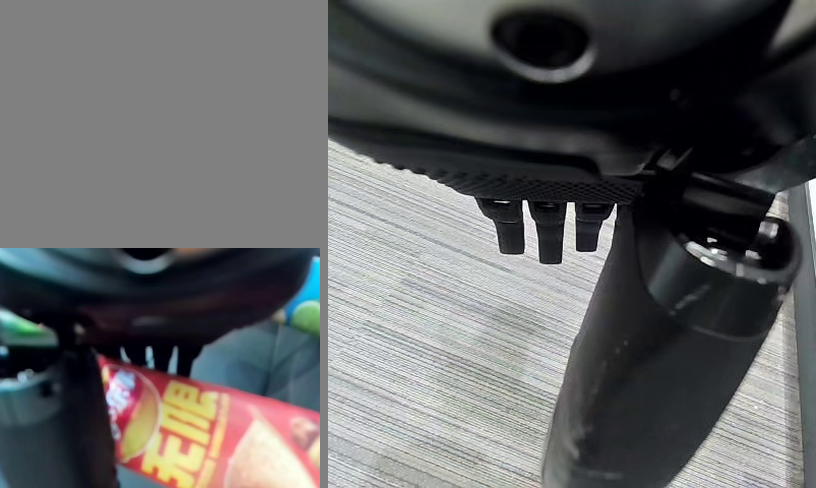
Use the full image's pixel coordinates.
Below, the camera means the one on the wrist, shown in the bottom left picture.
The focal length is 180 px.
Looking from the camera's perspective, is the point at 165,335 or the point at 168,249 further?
the point at 165,335

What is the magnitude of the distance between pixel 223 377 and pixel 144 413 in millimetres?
256

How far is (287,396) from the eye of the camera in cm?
22.7

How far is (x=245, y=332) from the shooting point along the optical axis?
0.363 m

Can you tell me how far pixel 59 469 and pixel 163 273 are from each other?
7.1 cm

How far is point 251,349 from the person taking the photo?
0.341 m

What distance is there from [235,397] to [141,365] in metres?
0.050

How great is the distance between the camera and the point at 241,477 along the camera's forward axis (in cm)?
7.4

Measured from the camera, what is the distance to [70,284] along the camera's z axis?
0.046 m

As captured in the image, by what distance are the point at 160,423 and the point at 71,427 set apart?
0.037 m

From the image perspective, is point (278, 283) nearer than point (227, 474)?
Yes

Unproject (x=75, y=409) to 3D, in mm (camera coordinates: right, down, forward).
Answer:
(-29, 14, 62)

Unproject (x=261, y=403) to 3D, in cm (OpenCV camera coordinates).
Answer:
(4.6, 1.6, 8.3)

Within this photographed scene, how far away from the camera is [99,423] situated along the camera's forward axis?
0.238ft

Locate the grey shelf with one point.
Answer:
(306, 379)

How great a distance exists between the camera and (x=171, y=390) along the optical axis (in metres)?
0.088

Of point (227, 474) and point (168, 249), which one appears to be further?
point (227, 474)

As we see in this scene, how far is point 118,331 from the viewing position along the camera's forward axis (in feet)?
0.210
